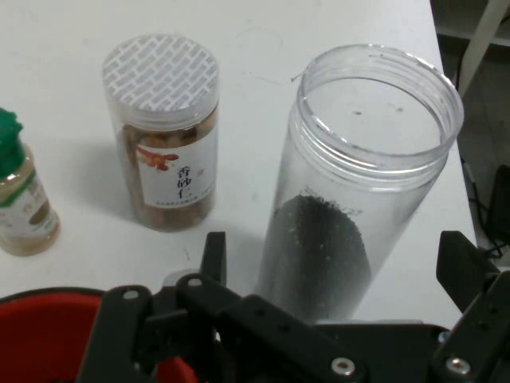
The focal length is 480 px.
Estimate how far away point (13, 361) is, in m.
0.257
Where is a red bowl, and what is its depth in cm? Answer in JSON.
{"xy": [45, 323], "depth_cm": 25.1}
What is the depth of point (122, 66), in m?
0.267
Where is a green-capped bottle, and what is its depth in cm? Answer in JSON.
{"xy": [29, 221], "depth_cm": 30.0}
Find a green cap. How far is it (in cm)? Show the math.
Position in the image: (11, 148)
Edge pixels: (12, 112), (12, 172)
Size in pixels = 172 − 112 = 60 px
True size ≈ 3.3 cm
Depth = focal length × true size / size in pixels = 480 × 3.3 / 60 = 26.4 cm
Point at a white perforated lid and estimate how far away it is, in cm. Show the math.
Position in the image: (160, 77)
Edge pixels: (103, 82), (217, 82)
Size in pixels = 217 − 103 = 114 px
True size ≈ 6.1 cm
Depth = focal length × true size / size in pixels = 480 × 6.1 / 114 = 25.7 cm
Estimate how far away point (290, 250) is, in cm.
23.2
